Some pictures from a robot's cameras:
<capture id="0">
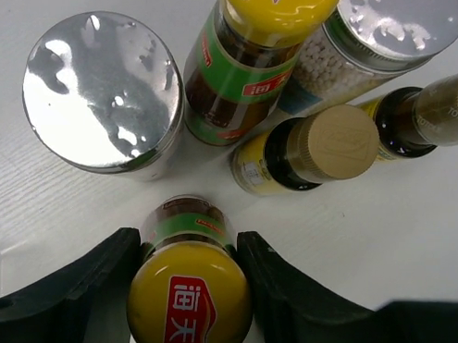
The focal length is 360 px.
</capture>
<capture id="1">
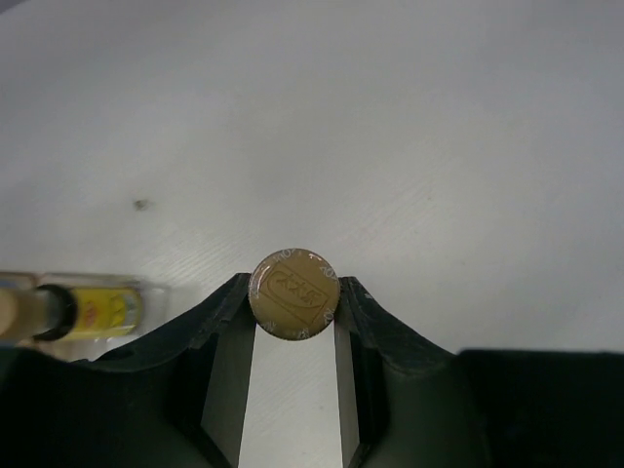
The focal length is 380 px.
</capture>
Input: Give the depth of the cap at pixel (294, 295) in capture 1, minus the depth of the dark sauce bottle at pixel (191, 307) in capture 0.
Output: 2.3 cm
